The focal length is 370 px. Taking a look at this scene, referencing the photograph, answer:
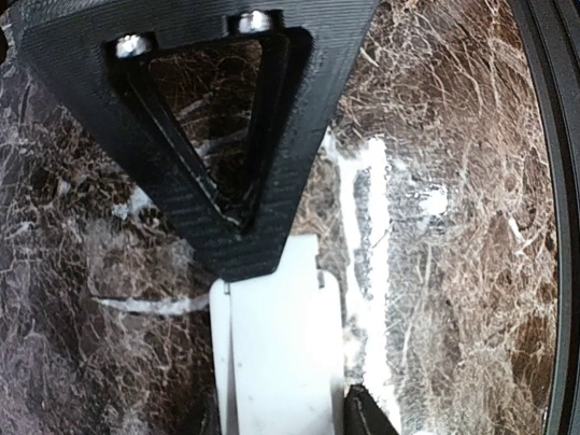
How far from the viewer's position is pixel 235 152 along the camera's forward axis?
123 millimetres

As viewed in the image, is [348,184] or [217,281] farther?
[348,184]

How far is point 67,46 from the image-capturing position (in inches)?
1.87

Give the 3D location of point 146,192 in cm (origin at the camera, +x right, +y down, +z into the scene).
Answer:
(-3.0, -0.5, 7.2)

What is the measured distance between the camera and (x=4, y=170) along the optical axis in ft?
0.366

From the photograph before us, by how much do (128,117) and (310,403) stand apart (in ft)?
0.258

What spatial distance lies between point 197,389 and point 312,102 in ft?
0.306

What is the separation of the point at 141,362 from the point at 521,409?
148 mm

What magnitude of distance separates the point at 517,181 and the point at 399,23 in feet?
0.278

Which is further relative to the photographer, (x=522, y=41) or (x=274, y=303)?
(x=522, y=41)

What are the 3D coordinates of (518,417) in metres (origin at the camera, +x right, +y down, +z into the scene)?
(0.095, 0.083, 0.118)

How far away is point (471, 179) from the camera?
13.2 centimetres

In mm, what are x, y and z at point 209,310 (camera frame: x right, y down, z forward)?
(-25, 30, 113)

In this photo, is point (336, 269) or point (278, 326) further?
point (336, 269)

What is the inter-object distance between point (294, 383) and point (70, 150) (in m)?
0.109

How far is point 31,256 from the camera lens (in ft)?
0.354

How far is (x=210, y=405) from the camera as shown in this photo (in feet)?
0.262

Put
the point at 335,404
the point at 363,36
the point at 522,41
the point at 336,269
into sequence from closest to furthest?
the point at 363,36 → the point at 335,404 → the point at 336,269 → the point at 522,41

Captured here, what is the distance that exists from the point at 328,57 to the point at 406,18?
110 mm

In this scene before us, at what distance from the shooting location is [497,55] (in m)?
0.147

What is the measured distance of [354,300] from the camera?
11.9cm

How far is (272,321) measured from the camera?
0.094 m

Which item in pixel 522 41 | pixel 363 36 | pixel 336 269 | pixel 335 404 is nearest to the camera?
pixel 363 36
